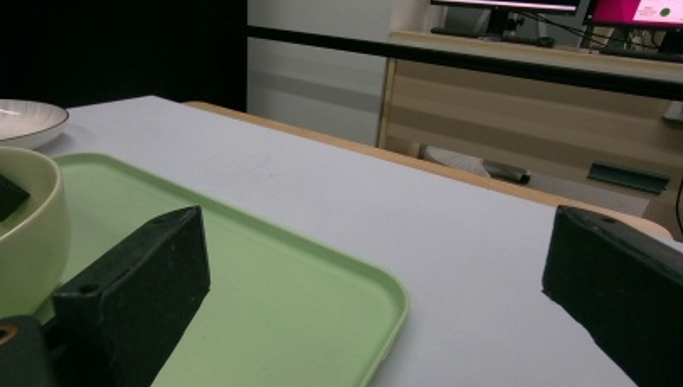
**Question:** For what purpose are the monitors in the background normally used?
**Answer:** Displaying computer output

**Question:** distance from camera to the bowl at column 17, row 229? No need to be exact. Say it as you would aloud.
**Answer:** fifteen centimetres

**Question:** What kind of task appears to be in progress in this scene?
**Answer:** Handling tableware on a table

**Question:** Between the bowl at column 17, row 229 and the plate at column 21, row 116, what's the distance? No need to be exact. Say it as you would aloud.
**Answer:** forty-three centimetres

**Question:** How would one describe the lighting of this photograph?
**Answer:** Somewhat dim indoor lighting

**Question:** From this vantage point, how far off is pixel column 423, row 83? No need to be exact. Say it as you would aloud.
**Answer:** one hundred thirty-eight centimetres

**Question:** So which is further, the tray at column 266, row 290 or the plate at column 21, row 116?
**Answer:** the plate

